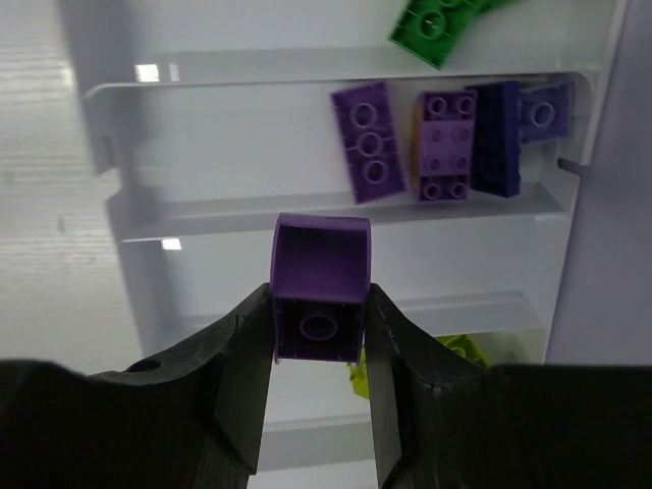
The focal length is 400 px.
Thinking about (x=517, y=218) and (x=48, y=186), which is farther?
(x=517, y=218)

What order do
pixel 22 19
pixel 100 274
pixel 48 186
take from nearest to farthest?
pixel 22 19 → pixel 48 186 → pixel 100 274

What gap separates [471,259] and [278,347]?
180 mm

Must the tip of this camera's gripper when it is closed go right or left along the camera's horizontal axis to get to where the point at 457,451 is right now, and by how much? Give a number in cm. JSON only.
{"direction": "right", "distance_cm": 2.0}

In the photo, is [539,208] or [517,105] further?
[539,208]

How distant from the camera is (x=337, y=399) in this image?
314 mm

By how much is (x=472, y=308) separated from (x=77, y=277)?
0.890 ft

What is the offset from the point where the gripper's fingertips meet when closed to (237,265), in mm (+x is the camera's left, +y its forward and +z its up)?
(58, 115, 3)

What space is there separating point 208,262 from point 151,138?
0.273 feet

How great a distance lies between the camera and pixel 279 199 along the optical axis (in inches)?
9.87

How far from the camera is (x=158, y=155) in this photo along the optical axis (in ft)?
0.771

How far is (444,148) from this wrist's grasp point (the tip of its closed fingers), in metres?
0.128

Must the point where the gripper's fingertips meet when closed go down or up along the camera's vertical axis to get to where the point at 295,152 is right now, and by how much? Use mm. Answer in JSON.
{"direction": "up", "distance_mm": 73}

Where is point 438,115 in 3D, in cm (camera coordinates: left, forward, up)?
(-5.8, 22.3, 7.1)

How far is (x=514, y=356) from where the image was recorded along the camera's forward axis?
308 millimetres

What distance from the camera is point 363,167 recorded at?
0.764 feet

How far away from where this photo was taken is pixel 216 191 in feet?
0.805

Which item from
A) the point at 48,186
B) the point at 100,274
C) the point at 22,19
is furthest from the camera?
the point at 100,274

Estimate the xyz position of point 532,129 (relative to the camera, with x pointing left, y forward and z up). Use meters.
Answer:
(-0.113, 0.228, 0.064)

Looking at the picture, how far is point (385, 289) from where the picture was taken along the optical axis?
0.927 feet

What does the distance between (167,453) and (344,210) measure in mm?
206

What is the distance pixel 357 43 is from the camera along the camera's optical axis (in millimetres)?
225

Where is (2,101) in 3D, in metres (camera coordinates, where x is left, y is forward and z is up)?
(0.183, 0.219, 0.078)

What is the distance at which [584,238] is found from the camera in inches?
9.10

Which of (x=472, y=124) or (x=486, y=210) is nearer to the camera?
(x=472, y=124)

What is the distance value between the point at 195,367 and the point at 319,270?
0.066m
